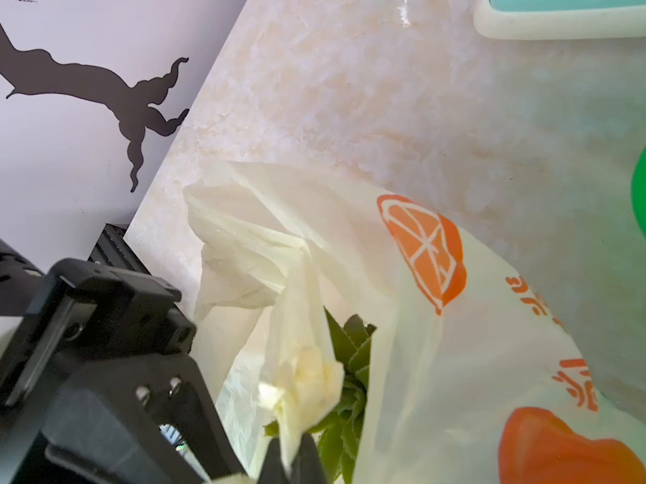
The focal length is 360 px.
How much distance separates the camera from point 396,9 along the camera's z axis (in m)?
0.47

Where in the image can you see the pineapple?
(346, 354)

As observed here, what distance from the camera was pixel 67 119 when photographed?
1.761 ft

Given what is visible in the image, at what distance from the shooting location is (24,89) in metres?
0.48

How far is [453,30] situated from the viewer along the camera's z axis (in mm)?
427

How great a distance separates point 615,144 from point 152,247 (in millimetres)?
603

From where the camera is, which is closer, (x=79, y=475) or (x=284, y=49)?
(x=79, y=475)

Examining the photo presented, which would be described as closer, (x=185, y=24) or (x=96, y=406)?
(x=96, y=406)

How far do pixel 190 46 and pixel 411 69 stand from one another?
1.337 ft

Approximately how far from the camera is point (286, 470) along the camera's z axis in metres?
0.08

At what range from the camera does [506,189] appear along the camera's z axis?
1.203 feet

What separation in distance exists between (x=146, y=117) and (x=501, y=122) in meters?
0.56

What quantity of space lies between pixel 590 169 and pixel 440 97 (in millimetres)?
157

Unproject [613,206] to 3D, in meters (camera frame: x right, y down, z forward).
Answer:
(0.240, -0.027, 0.327)

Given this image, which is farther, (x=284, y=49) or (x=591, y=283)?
(x=284, y=49)

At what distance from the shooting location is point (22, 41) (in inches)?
17.90

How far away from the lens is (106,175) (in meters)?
0.62

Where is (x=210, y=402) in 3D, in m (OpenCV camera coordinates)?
(-0.048, 0.063, 0.146)
